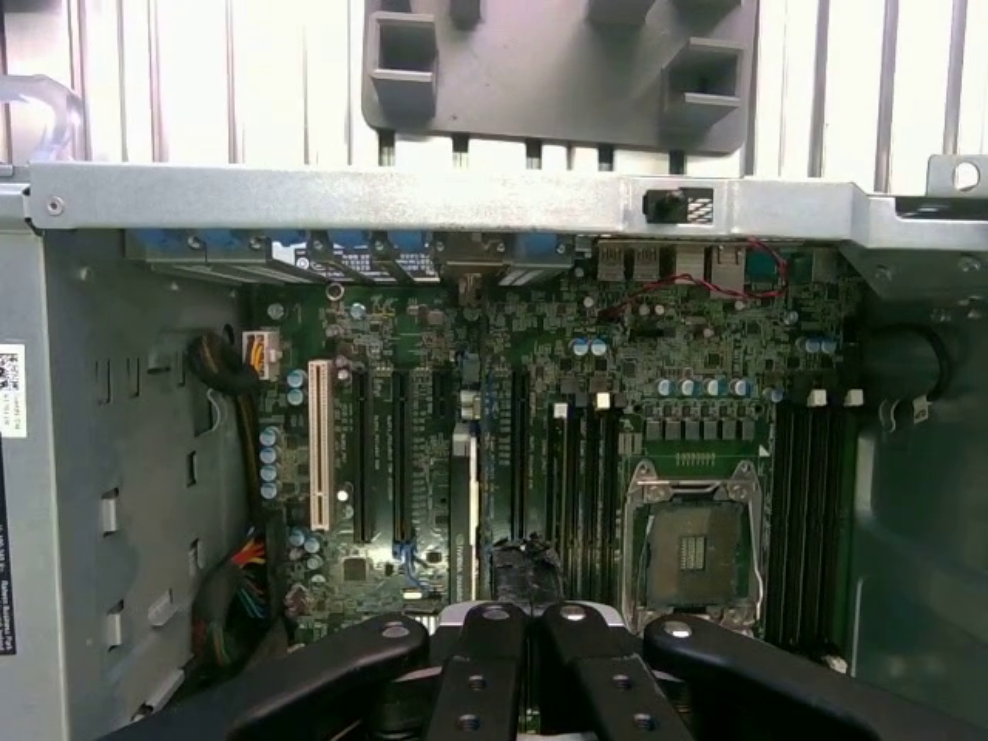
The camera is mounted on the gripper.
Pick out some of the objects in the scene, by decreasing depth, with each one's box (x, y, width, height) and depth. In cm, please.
- black memory slot: [820, 409, 29, 235], 32.8 cm
- black memory slot: [800, 408, 32, 237], 32.6 cm
- black memory slot: [766, 403, 31, 242], 32.6 cm
- black memory slot: [596, 409, 25, 195], 32.5 cm
- black memory slot: [577, 412, 27, 187], 32.4 cm
- black memory slot: [560, 406, 25, 193], 32.4 cm
- black memory slot: [545, 404, 20, 147], 32.0 cm
- black memory slot: [511, 369, 19, 171], 31.8 cm
- green computer motherboard: [253, 252, 608, 389], 31.7 cm
- black memory slot: [392, 369, 22, 174], 31.6 cm
- black memory slot: [350, 370, 25, 173], 31.4 cm
- black cable bundle: [187, 332, 74, 193], 24.9 cm

